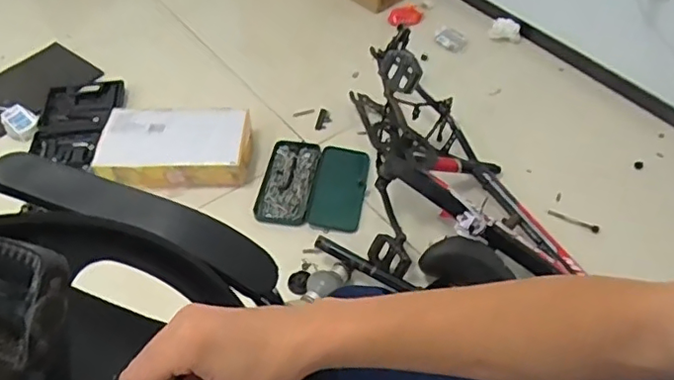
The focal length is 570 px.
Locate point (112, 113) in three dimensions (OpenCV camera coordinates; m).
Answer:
(-0.570, -0.194, 1.456)

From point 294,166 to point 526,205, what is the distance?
0.554 meters

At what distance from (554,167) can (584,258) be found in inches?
10.15

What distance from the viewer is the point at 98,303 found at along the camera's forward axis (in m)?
0.678

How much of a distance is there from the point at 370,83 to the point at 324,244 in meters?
0.604

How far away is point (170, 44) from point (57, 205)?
51.62 inches

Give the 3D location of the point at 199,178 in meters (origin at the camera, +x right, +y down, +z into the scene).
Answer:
(-0.325, -0.027, 1.354)

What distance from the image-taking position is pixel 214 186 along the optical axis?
1368mm

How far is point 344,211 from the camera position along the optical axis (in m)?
1.320

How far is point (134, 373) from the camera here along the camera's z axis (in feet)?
1.134

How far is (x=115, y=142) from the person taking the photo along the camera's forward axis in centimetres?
139.0

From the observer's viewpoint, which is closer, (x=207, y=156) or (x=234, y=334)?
(x=234, y=334)

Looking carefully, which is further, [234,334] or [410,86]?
[410,86]

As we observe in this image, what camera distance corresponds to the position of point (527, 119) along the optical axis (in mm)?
1582

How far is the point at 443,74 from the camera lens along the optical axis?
5.336 ft

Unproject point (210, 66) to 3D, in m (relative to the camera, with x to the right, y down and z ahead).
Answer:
(-0.363, -0.354, 1.654)

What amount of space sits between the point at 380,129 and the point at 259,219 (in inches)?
13.51

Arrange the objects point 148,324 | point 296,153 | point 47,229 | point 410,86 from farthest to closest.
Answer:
1. point 296,153
2. point 410,86
3. point 148,324
4. point 47,229

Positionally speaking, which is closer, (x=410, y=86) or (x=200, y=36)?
(x=410, y=86)

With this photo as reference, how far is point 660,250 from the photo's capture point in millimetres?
1291

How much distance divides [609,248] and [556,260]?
0.194 metres

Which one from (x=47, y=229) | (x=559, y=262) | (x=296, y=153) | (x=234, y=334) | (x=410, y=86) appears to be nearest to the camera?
(x=234, y=334)

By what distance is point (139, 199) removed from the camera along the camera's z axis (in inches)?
20.41
